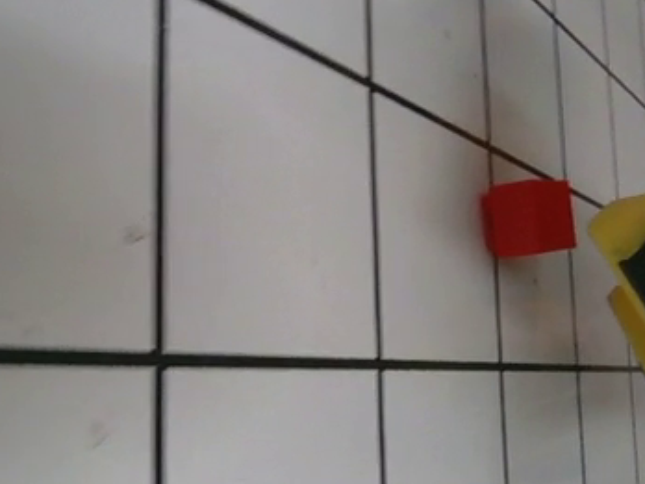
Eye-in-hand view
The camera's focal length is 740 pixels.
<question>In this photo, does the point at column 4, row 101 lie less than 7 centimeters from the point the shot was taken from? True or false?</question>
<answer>False.</answer>
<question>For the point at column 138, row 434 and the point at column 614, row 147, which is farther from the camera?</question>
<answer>The point at column 614, row 147.</answer>
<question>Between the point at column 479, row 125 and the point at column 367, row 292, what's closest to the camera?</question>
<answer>The point at column 367, row 292.</answer>
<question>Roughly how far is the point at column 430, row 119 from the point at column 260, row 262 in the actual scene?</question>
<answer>12.8 centimeters.</answer>
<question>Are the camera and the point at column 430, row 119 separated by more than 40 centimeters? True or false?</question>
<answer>False.</answer>
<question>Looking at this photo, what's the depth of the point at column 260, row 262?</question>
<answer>21.0 centimeters.</answer>
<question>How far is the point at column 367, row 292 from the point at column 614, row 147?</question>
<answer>32.9 centimeters.</answer>
